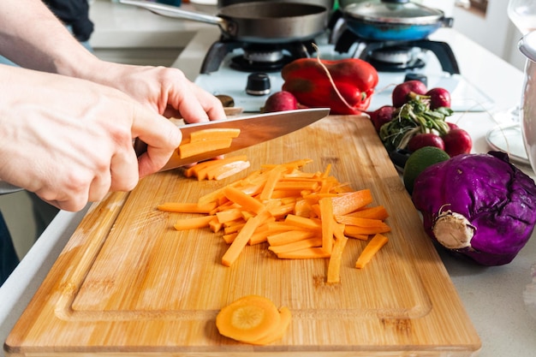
### Given the radish bunch near (419, 121) and the purple cabbage, return the one farther from the camera.
the radish bunch

### For a two-finger grasp, how wide is the red bell pepper? Round it. Say it as you would aloud.
seven centimetres

### Find the true width of the purple cabbage. Round it. Say it as you would aloud.
twelve centimetres

